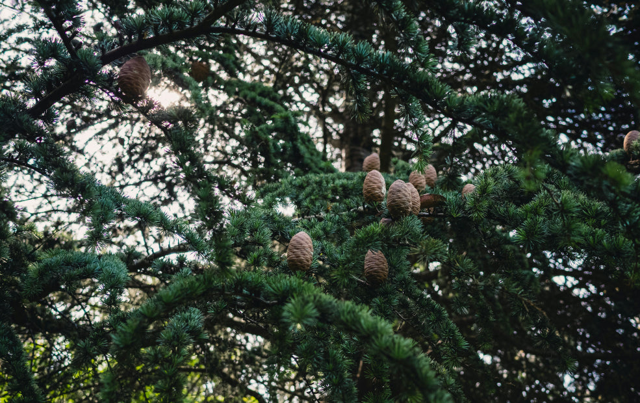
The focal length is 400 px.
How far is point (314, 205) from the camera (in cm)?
116.8
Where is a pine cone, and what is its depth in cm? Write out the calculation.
Location: (134, 78)
Edges: (130, 99), (138, 56)
Size in the image = sqrt((138 - 130)^2 + (99 - 56)^2) = 44 px
Real size: about 8.5 cm
Depth = focal length * real size / size in the image = 400 * 8.5 / 44 = 77.3 cm
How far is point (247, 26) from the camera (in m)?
0.706
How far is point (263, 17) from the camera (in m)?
0.692
